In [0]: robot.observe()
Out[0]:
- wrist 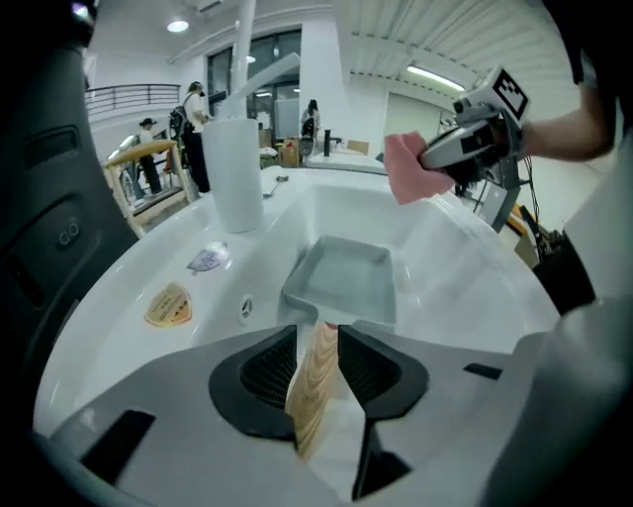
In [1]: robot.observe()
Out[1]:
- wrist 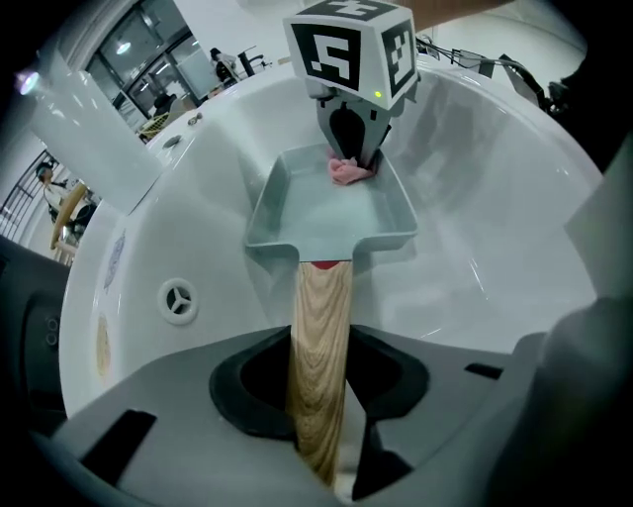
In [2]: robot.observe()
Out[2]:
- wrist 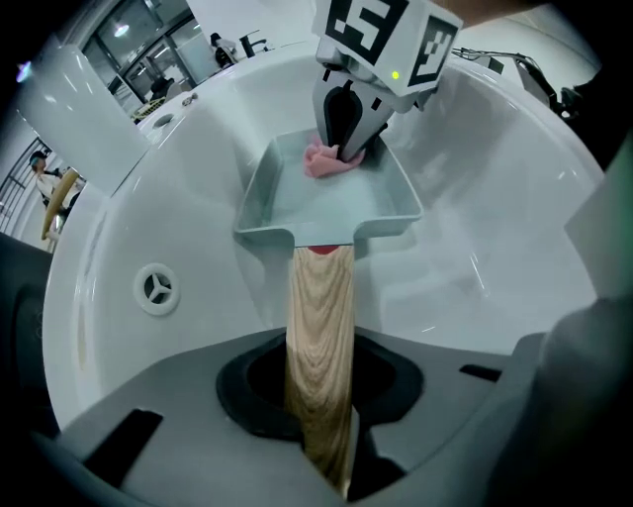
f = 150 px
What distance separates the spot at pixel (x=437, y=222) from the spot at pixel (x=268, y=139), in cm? 28.2 cm
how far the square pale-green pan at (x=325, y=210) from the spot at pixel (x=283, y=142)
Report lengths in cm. 15.9 cm
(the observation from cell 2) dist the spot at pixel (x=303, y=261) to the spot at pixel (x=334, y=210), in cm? 7.9 cm
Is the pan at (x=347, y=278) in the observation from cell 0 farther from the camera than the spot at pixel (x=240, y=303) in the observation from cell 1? yes
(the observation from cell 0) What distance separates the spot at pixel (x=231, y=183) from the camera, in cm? 12.1 cm
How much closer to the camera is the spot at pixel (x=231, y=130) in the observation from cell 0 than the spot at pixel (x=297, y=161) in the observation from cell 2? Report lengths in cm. 12.0 cm
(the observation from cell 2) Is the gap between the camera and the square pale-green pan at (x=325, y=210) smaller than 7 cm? no
